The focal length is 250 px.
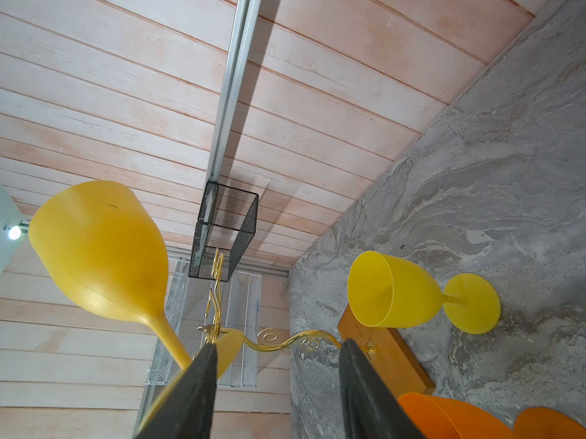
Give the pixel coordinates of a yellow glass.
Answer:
[394,292]

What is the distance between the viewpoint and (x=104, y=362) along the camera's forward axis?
2.297ft

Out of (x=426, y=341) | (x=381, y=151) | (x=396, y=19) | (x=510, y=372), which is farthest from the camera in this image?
(x=381, y=151)

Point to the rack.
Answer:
(312, 334)

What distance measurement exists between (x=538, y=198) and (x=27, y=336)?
45.73 inches

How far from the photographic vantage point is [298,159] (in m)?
0.60

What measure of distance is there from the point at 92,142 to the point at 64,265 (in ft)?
1.72

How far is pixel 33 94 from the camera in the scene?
0.45m

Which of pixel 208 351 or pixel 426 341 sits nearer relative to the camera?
pixel 208 351

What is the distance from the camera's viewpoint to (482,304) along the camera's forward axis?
1.139 ft

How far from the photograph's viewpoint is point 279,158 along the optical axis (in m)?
0.60

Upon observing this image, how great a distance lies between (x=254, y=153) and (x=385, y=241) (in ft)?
1.15

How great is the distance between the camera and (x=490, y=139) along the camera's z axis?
1.243 ft

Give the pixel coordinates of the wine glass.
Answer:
(100, 247)

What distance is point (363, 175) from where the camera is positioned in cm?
62.9

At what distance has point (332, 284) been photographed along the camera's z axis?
70.4 centimetres

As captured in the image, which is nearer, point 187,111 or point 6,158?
point 187,111

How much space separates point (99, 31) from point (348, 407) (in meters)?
0.56

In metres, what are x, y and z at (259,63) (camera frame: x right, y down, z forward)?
(-0.060, -0.255, 0.424)

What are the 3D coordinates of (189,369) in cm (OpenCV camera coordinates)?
(-3.4, 4.5, 7.7)
